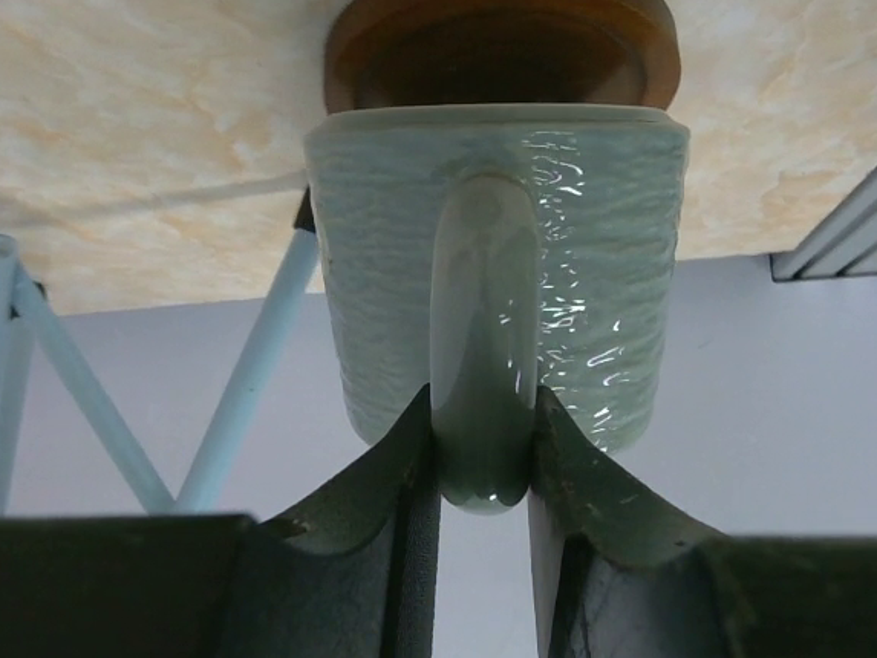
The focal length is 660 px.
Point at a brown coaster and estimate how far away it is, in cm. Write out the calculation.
Location: (492, 25)
Edges: (331, 31), (674, 26)
Apparent size = √((674 − 331)² + (31 − 26)²) = 343 px
True size ≈ 9.3 cm
Depth = focal length × true size ÷ apparent size = 660 × 9.3 ÷ 343 = 17.9 cm
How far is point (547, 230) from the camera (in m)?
0.140
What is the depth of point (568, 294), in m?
0.145
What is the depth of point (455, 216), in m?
0.121
